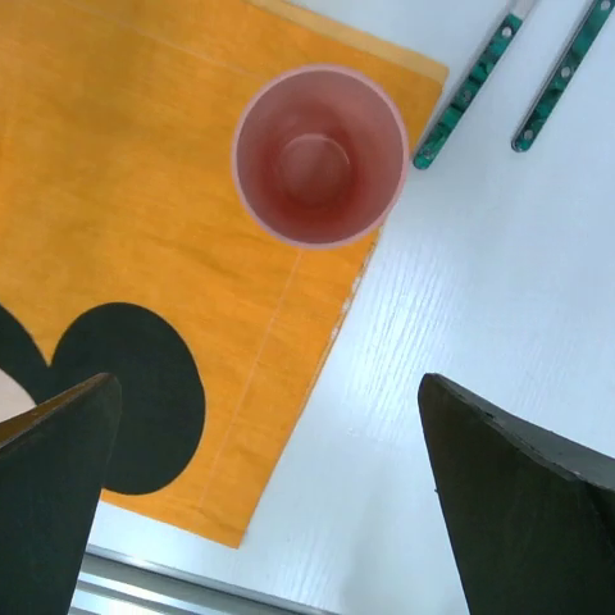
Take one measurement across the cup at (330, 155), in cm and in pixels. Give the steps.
True size ≈ 8.6 cm
Edges: (232, 155), (408, 155)
Size in pixels = 408 - 232 = 176 px
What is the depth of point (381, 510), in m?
0.43
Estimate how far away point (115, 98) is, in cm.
36.1
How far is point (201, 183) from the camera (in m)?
0.37
